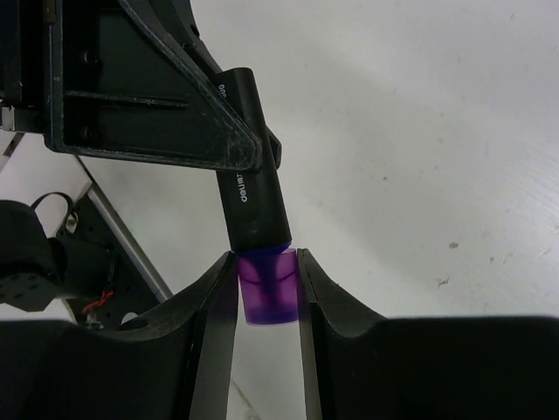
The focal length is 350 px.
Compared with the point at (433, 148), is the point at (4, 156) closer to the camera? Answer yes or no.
no
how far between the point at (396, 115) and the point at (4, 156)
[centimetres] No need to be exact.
60 centimeters
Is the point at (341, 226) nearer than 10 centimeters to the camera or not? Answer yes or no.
no
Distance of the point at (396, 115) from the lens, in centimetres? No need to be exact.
28 centimeters
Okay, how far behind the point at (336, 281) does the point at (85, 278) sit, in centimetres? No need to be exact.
7 centimeters
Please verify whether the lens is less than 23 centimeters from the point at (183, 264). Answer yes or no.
no
